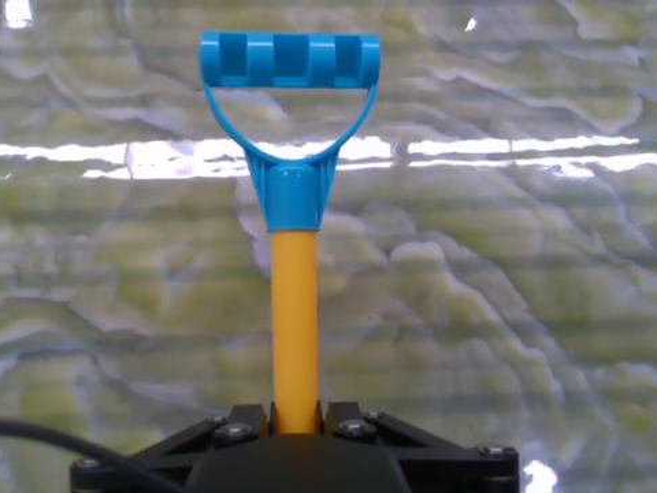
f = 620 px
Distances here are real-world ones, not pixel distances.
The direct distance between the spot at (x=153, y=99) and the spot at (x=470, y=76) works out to 21.0 centimeters.
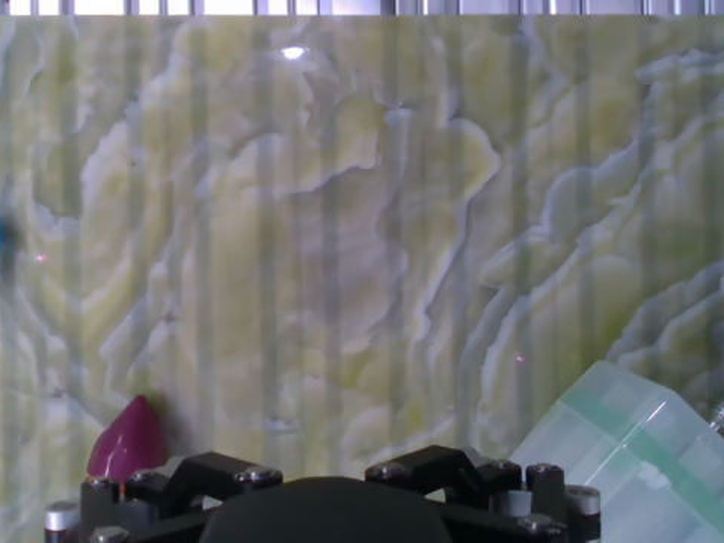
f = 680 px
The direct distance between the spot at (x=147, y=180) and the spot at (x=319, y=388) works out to 16.7 centimeters.
